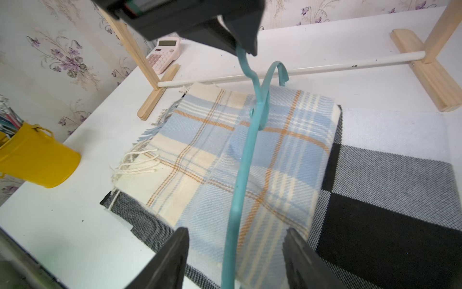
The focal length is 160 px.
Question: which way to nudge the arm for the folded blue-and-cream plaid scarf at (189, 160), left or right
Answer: left

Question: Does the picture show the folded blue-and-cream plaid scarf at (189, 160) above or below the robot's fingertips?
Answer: above

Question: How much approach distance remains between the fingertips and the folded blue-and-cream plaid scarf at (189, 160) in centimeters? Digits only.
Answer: 16.5

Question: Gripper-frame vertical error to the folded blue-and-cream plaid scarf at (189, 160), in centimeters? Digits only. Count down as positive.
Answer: 5.6

